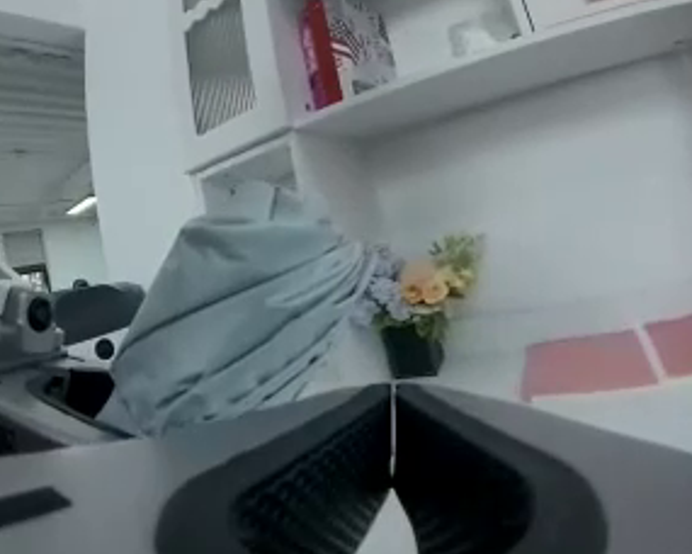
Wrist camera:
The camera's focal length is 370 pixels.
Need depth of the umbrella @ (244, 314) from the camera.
The umbrella @ (244, 314) sits about 0.127 meters away.
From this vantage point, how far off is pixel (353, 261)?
0.145 meters from the camera.
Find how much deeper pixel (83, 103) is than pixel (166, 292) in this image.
Around 2.211 meters, I think.
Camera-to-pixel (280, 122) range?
It's roughly 0.558 meters from the lens.
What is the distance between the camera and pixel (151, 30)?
Depth: 1.067 meters.
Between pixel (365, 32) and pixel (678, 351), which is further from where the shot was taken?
The farther one is pixel (365, 32).
